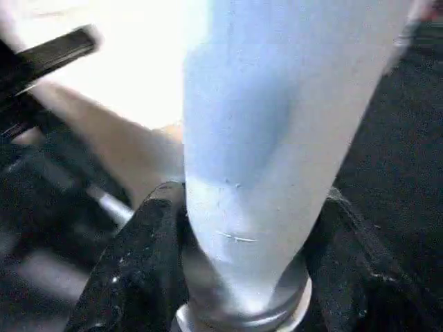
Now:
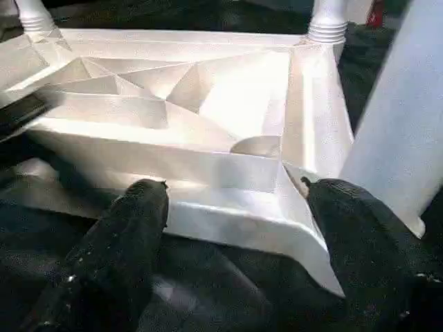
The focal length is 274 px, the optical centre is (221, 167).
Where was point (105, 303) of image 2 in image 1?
on the gripper
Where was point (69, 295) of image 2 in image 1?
on the gripper
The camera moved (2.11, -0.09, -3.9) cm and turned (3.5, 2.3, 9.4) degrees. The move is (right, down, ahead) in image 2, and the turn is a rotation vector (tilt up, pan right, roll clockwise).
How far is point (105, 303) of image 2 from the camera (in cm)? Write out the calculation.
In image 1: it moves with the camera, so can't triangulate
Estimated depth ≈ 6.2 cm
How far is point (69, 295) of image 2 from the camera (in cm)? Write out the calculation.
In image 1: it moves with the camera, so can't triangulate
Estimated depth ≈ 5.6 cm
